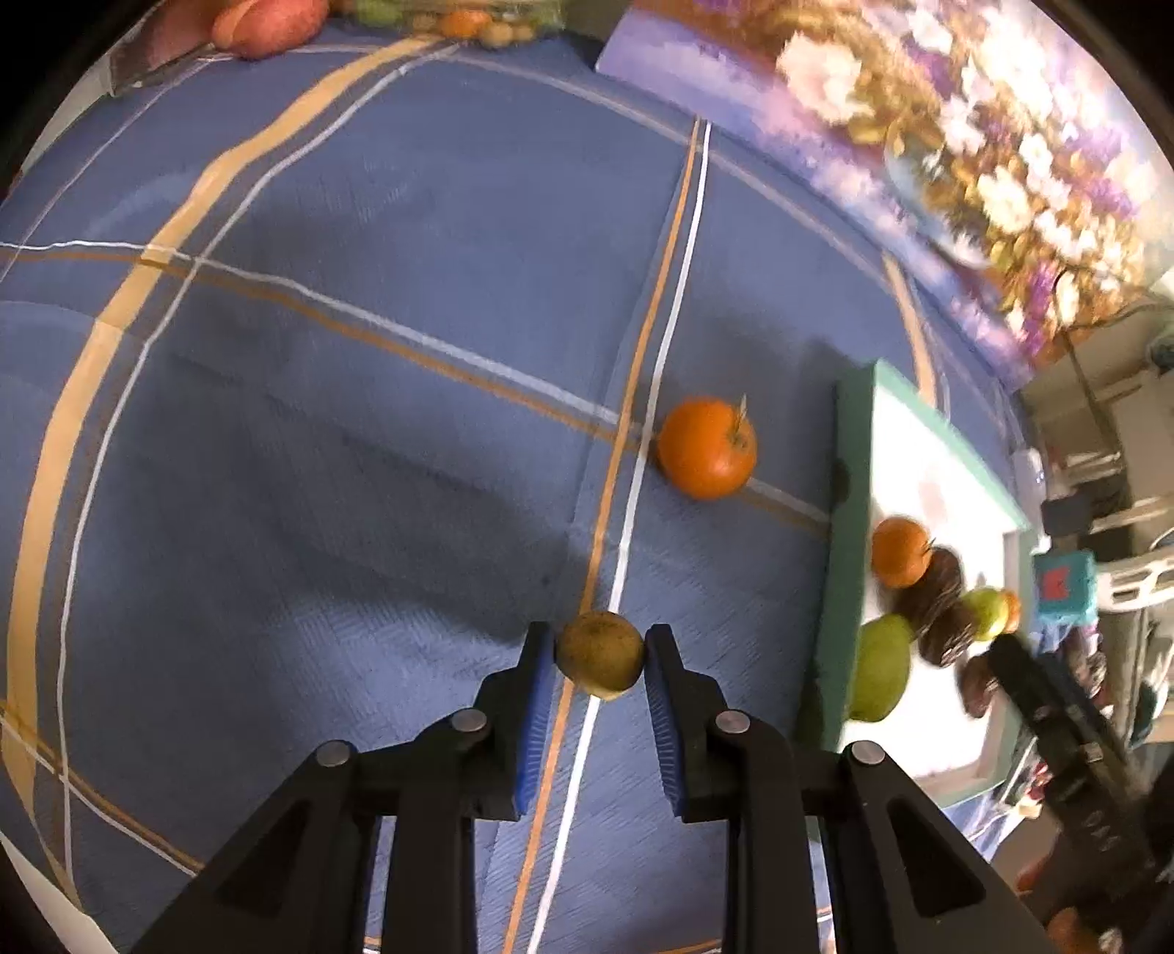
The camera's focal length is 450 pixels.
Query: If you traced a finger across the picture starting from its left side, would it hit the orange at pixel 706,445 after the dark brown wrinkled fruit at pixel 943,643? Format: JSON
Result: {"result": "no"}
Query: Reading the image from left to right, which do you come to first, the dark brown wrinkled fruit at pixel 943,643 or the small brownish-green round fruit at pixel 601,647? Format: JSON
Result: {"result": "the small brownish-green round fruit"}
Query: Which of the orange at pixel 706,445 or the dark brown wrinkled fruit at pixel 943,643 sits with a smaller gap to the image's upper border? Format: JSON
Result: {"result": "the orange"}
